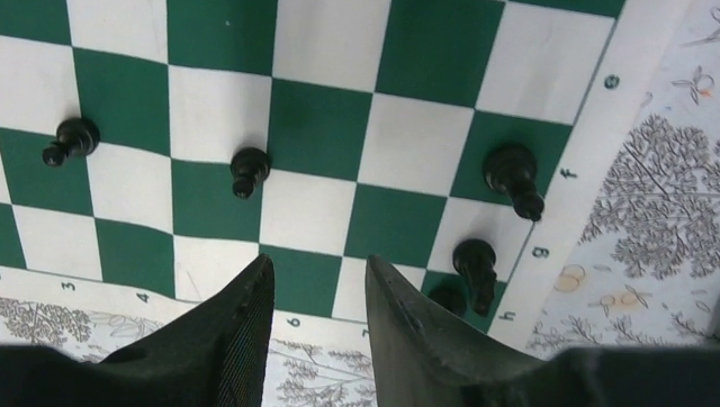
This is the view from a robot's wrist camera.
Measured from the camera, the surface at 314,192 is 19.7 centimeters away.
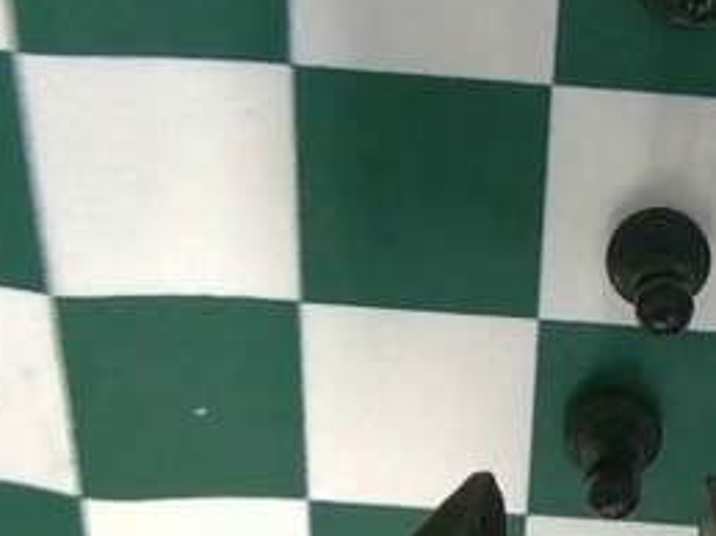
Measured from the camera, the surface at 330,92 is 17.6 centimeters away.
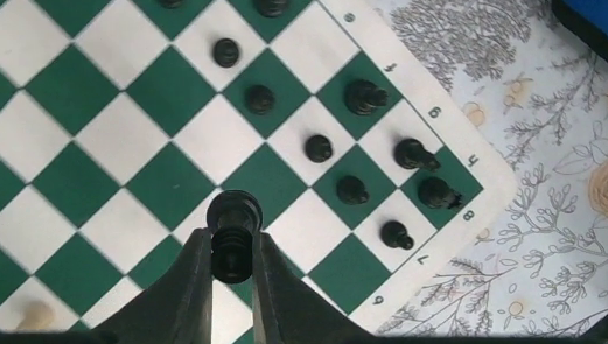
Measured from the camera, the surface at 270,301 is 9.0 centimeters away.
